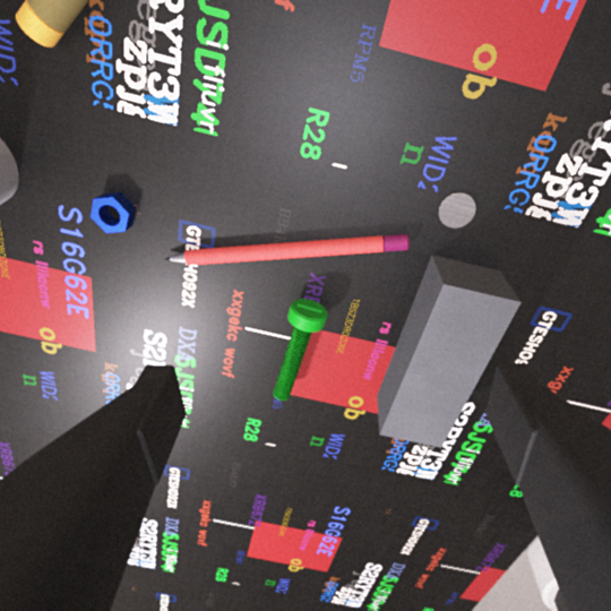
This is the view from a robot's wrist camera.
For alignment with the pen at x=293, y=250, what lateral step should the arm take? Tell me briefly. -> Around 2 centimetres left.
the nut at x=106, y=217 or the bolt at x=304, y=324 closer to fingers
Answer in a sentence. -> I'd say the bolt.
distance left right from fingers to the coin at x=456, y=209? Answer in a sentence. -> It's 7 centimetres right.
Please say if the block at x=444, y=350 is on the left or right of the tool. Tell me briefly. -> Right, that's it.
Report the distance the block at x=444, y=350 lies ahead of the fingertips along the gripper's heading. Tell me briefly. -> Approximately 10 centimetres.
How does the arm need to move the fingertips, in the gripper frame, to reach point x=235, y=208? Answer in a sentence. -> The move is 5 centimetres left, 0 centimetres up and 14 centimetres forward.
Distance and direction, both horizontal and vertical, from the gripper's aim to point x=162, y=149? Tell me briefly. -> Just 9 centimetres left and 3 centimetres up.
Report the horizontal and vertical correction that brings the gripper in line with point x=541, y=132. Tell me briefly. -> About 10 centimetres right and 4 centimetres up.
